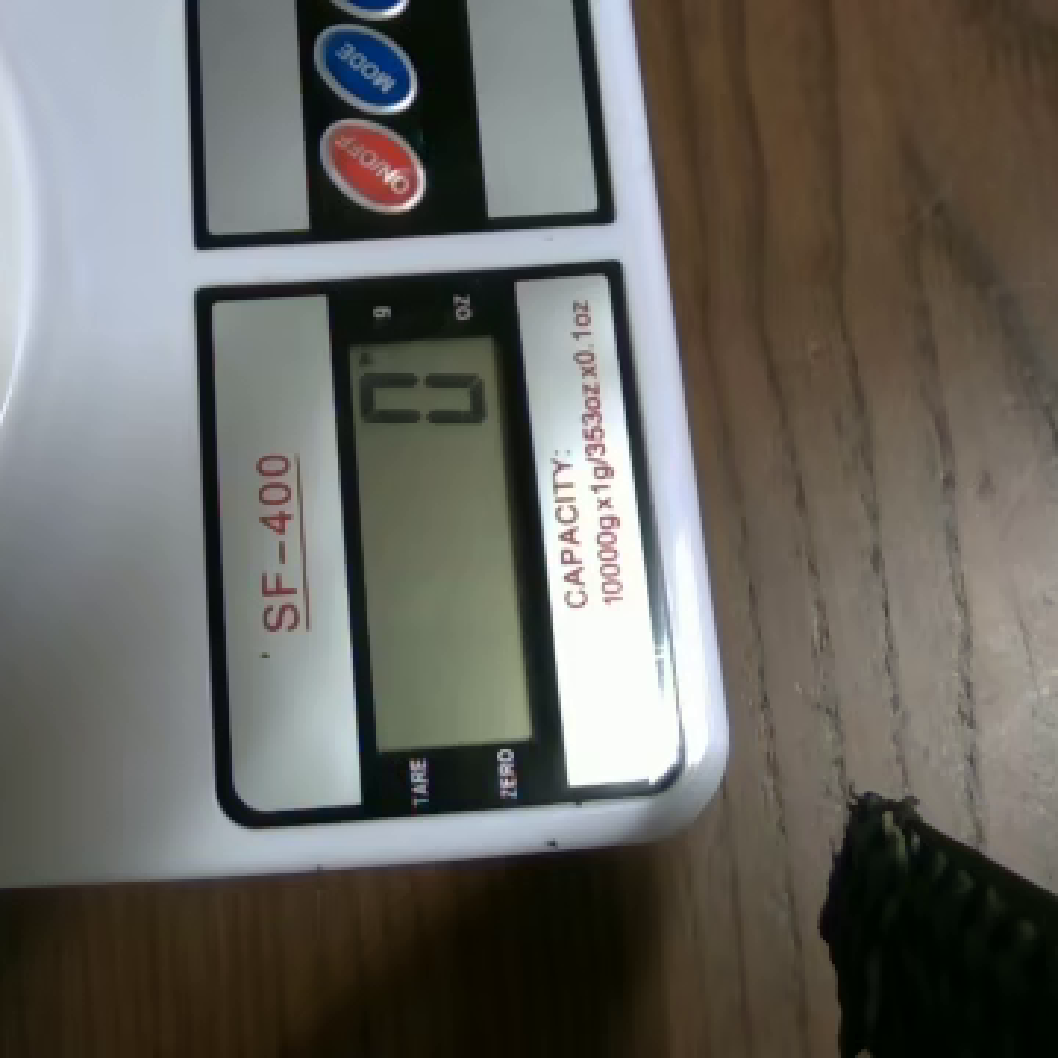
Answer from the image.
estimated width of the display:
0.019 m.
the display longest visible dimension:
0.051 m.
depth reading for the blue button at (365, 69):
0.134 m.
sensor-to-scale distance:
0.119 m.
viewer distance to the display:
0.125 m.
